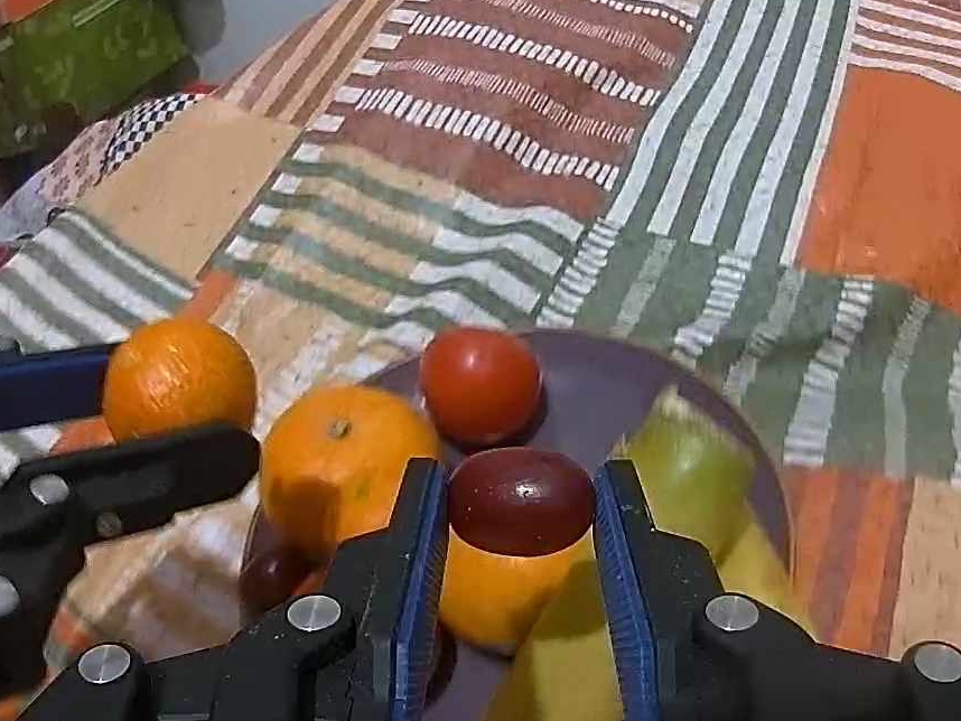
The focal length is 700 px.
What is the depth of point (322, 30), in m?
0.46
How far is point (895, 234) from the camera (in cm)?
30.9
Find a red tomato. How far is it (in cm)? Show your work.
Pixel: (479, 384)
Opposite edges: (421, 397), (542, 373)
Span in pixels = √((542 − 421)² + (397 − 373)²) = 123 px
True span ≈ 4.7 cm
Distance = focal length × true span ÷ span in pixels = 700 × 4.7 ÷ 123 = 26.7 cm
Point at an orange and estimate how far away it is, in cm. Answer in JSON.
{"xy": [178, 381], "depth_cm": 13.7}
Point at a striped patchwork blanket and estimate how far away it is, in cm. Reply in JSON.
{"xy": [757, 156], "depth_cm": 36.1}
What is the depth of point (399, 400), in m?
0.24
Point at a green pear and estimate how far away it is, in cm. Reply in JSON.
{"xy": [691, 470], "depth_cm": 16.2}
